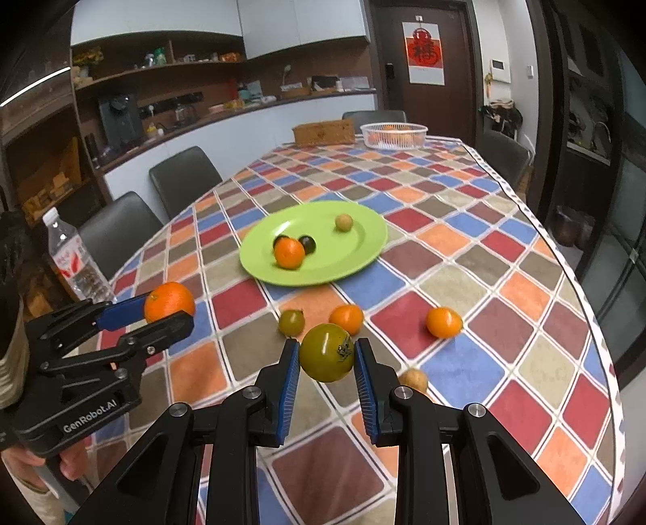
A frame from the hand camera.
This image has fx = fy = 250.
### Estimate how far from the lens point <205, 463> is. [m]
About 0.147 meters

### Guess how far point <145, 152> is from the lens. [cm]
About 82.3 centimeters

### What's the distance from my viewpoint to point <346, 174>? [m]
About 0.608 meters

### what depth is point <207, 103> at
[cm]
About 152.3 centimeters

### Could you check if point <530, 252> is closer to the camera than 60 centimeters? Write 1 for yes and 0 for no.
1

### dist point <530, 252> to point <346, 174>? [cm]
About 47.2 centimeters

